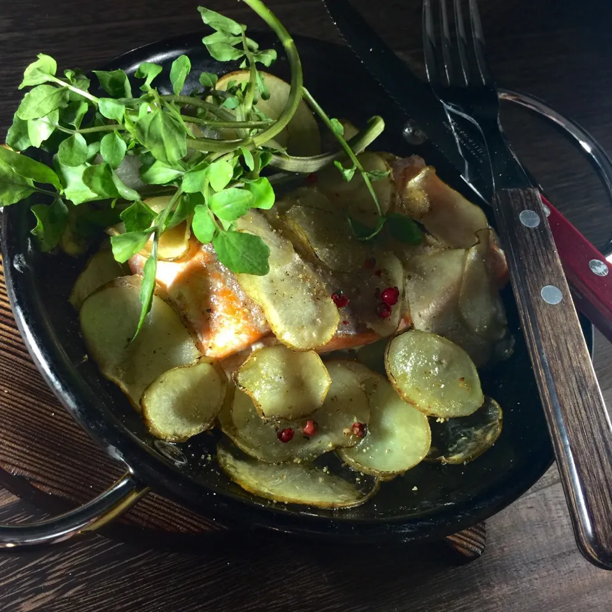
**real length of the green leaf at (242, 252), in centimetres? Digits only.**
2.0

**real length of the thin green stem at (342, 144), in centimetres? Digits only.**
5.3

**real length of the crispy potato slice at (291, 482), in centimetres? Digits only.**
5.4

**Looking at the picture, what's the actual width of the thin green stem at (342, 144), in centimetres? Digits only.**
0.2

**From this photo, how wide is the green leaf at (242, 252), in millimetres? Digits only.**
13

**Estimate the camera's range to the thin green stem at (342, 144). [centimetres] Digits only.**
30.4

